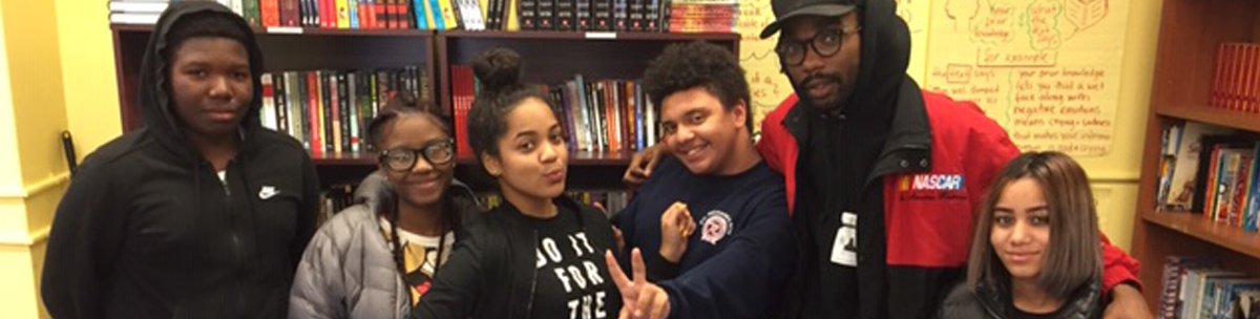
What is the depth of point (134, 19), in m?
2.459
